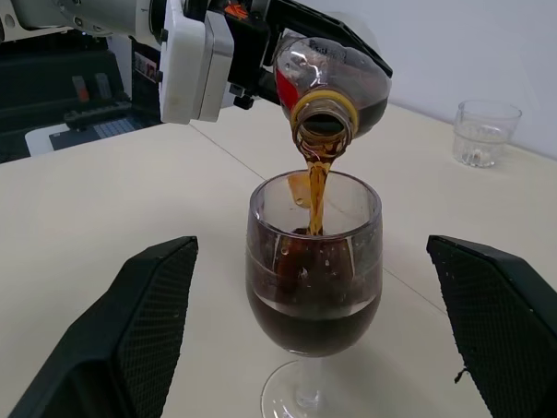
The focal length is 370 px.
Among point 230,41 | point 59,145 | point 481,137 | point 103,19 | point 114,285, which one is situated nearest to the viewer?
point 114,285

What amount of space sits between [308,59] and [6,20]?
0.21 metres

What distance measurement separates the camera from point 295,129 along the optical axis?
170 mm

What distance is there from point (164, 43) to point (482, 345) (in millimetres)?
166

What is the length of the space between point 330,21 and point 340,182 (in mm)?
97

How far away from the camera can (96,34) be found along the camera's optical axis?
0.24m

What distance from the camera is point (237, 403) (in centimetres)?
26.9

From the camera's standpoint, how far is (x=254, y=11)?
20.5 centimetres

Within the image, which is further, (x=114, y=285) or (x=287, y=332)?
(x=287, y=332)

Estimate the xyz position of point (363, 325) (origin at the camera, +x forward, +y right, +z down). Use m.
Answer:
(0.191, 0.045, 0.062)

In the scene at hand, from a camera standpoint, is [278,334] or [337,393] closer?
[278,334]

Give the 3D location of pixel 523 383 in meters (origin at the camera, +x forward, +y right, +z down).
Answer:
(0.065, 0.044, 0.031)

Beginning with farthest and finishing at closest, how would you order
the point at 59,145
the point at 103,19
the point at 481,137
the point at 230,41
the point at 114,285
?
the point at 59,145 > the point at 481,137 > the point at 103,19 > the point at 230,41 > the point at 114,285

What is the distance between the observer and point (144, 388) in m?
0.06

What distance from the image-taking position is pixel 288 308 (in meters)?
0.17

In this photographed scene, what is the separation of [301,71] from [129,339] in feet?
0.50

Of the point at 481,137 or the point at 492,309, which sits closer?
the point at 492,309

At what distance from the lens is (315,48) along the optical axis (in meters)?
0.18

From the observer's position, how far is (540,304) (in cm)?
6.4

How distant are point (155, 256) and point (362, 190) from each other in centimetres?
12.6

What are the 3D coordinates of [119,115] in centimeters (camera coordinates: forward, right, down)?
(111.0, -48.8, -28.5)

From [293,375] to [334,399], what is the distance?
3.6 centimetres

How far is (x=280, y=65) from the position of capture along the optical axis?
0.19 m
